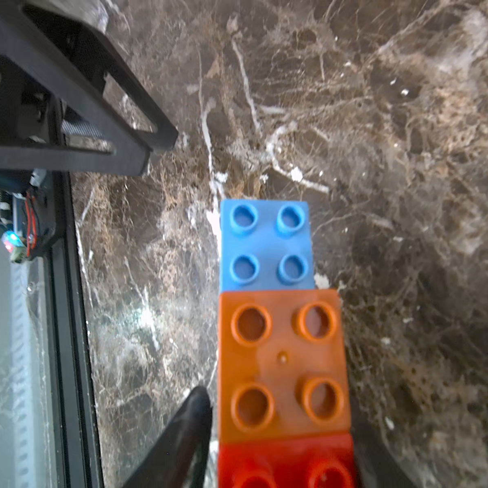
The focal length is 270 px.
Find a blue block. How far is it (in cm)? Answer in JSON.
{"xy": [266, 229], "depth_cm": 8.6}
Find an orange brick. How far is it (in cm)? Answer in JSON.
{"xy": [282, 360], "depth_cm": 6.5}
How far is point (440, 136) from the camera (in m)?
0.135
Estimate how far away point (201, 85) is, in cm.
22.4
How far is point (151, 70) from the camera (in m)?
0.261
